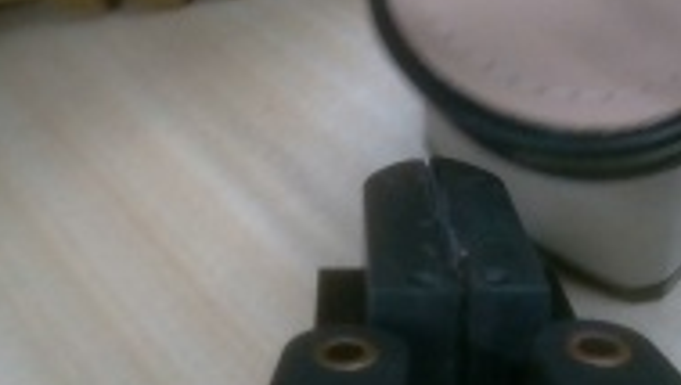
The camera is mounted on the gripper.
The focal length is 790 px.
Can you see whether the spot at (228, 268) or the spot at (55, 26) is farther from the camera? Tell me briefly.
The spot at (55, 26), by depth.
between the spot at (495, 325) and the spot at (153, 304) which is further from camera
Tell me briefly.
The spot at (153, 304) is deeper.
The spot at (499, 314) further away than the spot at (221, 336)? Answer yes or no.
no
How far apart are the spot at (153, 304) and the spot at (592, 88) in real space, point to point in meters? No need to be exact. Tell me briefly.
Approximately 0.09 metres.
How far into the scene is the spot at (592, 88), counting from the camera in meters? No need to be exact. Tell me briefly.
That's 0.09 metres.
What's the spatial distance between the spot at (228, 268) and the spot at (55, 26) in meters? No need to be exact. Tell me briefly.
I get 0.08 metres.
